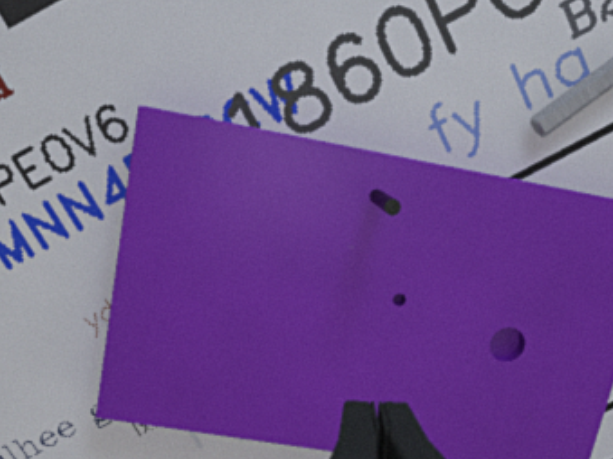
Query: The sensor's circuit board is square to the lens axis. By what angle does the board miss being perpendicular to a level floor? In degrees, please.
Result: 79 degrees
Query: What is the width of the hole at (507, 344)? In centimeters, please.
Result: 1.4cm
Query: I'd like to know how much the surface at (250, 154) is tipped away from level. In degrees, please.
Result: 0 degrees
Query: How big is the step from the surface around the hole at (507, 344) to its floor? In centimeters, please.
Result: 0.6cm
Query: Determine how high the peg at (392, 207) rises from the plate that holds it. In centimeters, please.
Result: 3.0cm
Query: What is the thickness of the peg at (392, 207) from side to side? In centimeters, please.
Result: 0.5cm
